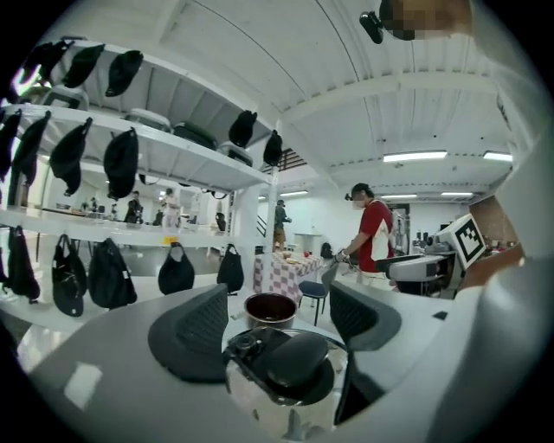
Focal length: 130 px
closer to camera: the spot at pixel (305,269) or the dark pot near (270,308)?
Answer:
dark pot near (270,308)
